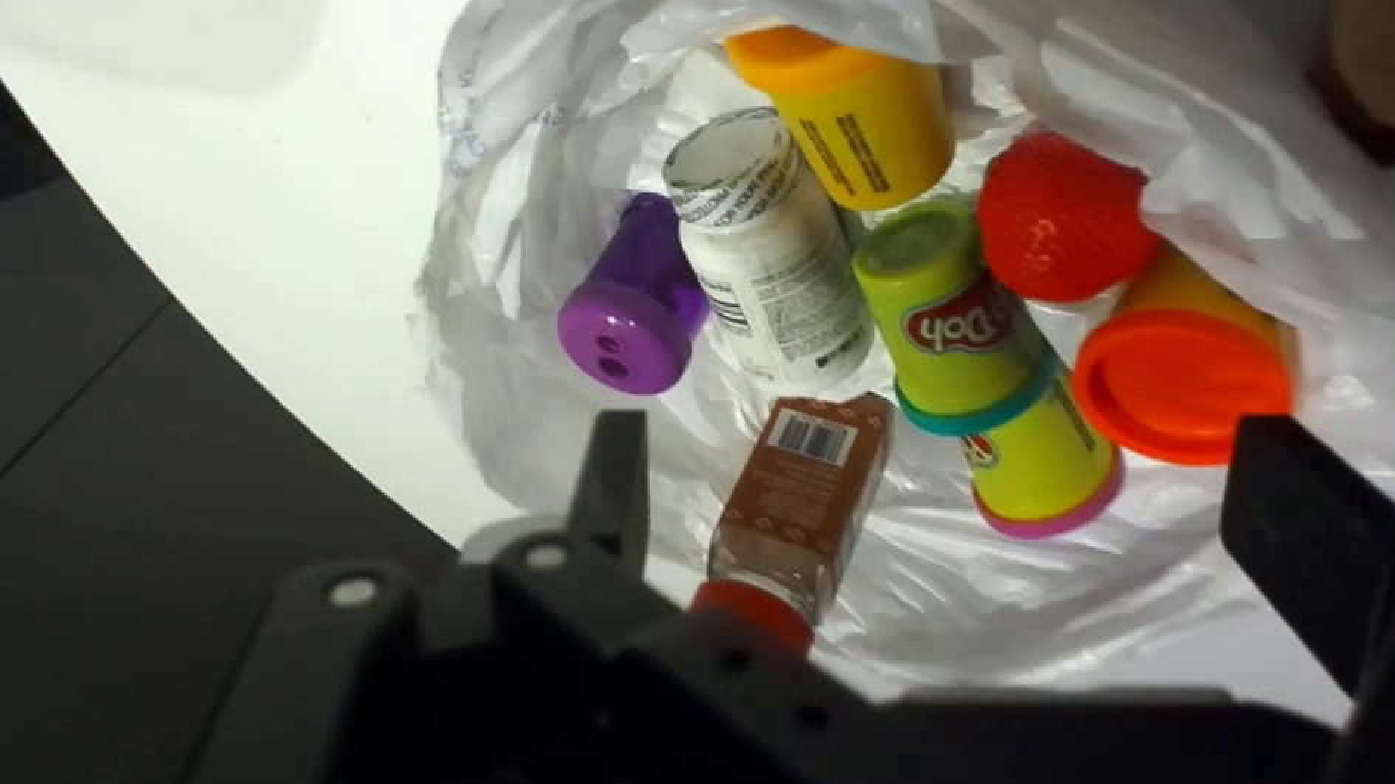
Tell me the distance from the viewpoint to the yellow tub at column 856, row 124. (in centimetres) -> The depth is 25.7 cm.
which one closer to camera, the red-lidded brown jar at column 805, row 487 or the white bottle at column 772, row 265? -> The white bottle.
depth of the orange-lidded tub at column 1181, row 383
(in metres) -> Maybe 0.267 m.
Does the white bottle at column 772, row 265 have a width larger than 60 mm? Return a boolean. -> False
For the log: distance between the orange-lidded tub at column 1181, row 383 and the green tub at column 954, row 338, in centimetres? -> Approximately 6.1 cm.
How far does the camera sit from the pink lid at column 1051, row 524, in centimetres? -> 34.0 cm.
